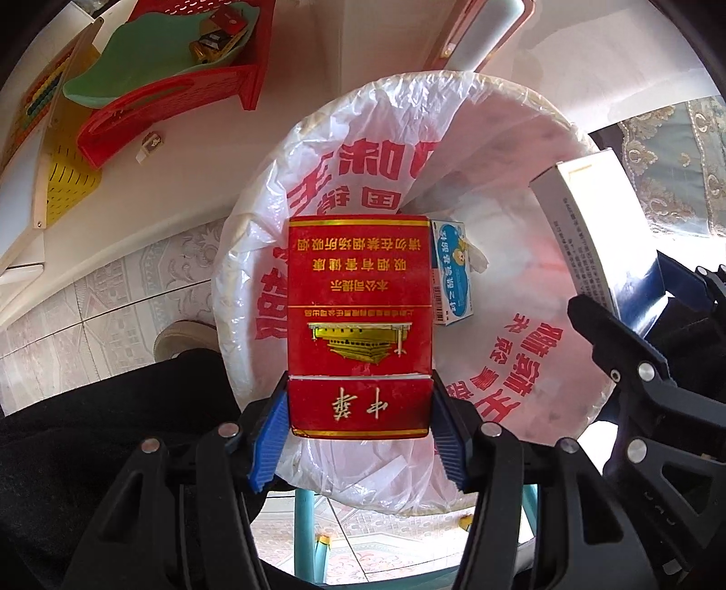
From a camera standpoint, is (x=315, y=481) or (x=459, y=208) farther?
(x=459, y=208)

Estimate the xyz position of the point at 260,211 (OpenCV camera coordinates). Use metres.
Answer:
(-0.039, -0.037, 0.099)

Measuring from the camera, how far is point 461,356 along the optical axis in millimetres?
281

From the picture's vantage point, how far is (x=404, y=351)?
0.104 m

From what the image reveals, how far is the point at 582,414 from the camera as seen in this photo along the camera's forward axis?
0.458 feet

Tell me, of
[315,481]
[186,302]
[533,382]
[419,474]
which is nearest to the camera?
[315,481]

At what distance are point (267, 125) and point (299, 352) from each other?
9.28 inches

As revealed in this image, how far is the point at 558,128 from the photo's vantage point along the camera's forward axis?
0.335 feet

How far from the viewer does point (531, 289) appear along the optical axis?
232mm

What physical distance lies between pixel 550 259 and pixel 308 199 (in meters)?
0.201

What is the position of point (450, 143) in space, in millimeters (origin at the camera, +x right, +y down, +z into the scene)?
(54, -97, 140)

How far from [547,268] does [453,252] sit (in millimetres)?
108

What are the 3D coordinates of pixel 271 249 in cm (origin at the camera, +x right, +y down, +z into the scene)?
(-3.7, -2.4, 11.1)

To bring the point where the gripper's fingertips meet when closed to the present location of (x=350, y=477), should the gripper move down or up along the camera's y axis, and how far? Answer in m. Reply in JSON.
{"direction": "down", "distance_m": 0.060}

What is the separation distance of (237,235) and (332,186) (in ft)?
0.253

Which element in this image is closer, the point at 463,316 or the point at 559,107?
the point at 559,107

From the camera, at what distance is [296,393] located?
0.102 meters

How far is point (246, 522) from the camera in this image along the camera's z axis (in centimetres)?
4.6

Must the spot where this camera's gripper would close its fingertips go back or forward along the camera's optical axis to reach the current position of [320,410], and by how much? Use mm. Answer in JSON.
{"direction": "back", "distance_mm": 28}

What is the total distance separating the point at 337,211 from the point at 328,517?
21.65 inches

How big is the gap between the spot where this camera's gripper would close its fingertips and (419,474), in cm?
8.8

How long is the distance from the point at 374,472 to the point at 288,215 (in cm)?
14.7

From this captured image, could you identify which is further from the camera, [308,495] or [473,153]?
[308,495]

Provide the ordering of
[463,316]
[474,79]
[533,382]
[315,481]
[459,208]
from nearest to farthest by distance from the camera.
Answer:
1. [474,79]
2. [315,481]
3. [533,382]
4. [459,208]
5. [463,316]

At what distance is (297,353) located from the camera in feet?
0.339

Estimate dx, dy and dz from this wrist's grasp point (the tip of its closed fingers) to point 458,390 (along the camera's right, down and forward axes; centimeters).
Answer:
(9.4, 4.5, 11.4)

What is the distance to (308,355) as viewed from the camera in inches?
4.06
